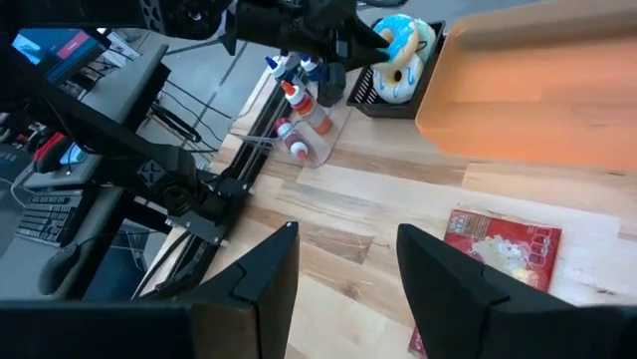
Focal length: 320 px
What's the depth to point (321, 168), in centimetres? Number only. 55
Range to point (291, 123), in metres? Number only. 0.61
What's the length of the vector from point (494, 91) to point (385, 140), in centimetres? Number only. 16
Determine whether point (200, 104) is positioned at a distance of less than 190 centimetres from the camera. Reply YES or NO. NO.
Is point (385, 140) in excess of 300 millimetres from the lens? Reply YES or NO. YES.
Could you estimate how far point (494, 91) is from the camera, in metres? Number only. 0.43
